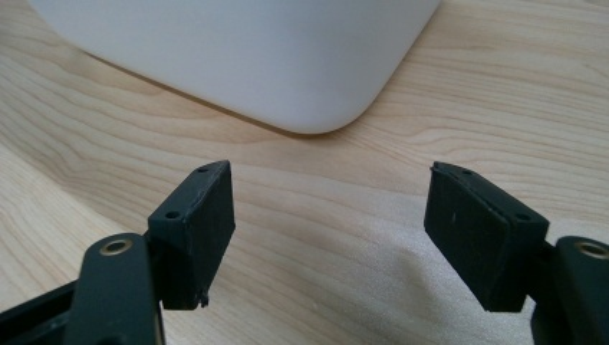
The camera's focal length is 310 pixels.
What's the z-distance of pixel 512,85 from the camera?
16.0 centimetres from the camera.

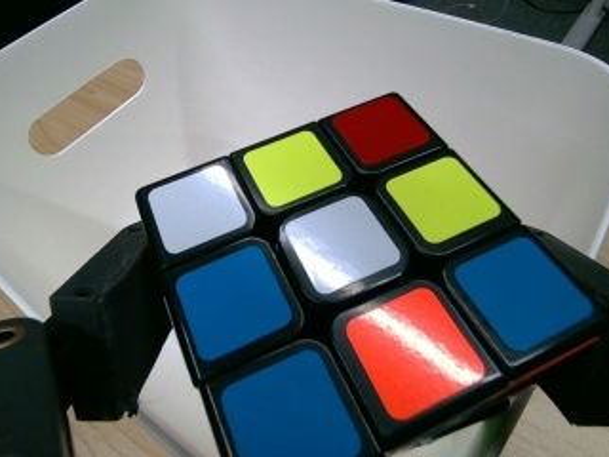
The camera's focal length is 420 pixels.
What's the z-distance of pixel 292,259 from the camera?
7.6 centimetres from the camera.

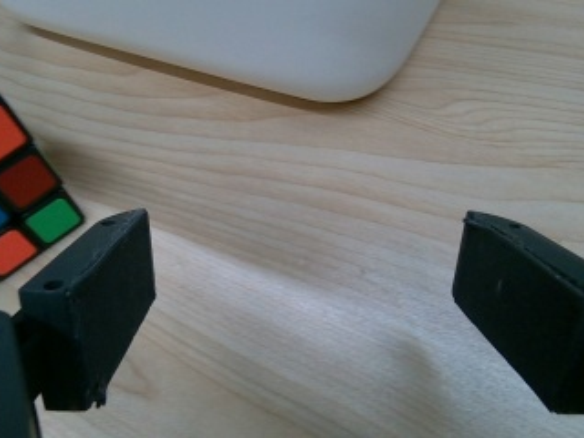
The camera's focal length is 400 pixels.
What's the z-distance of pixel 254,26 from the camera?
15.3 centimetres from the camera.

